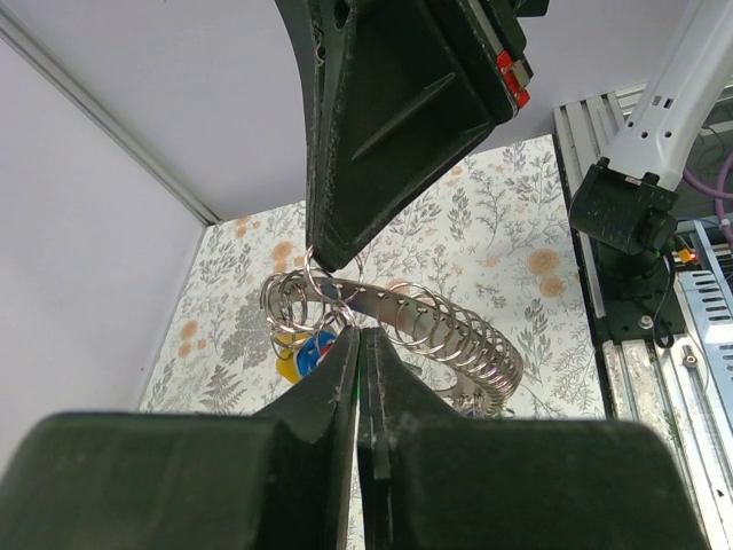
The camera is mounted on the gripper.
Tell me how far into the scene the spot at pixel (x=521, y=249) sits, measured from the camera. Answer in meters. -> 0.598m
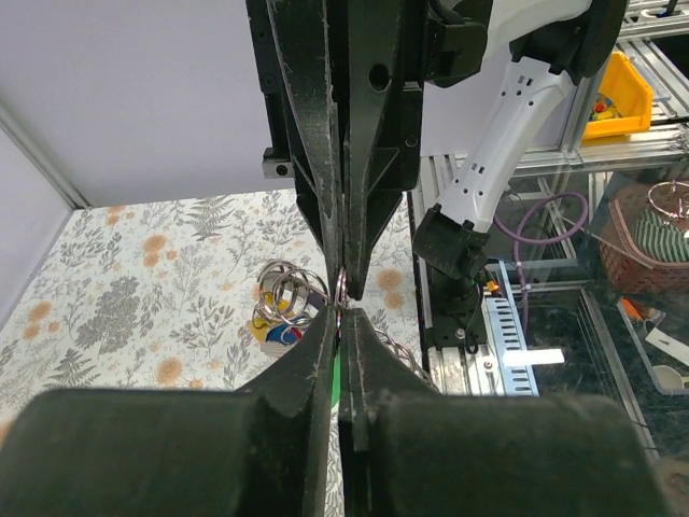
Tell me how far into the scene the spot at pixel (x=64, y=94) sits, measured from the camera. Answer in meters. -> 0.736m
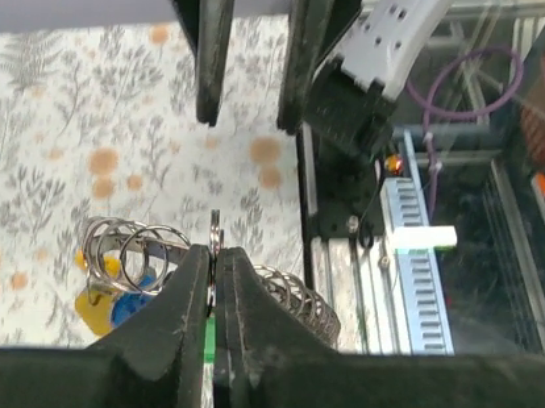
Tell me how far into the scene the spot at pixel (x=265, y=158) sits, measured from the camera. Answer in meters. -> 0.629m
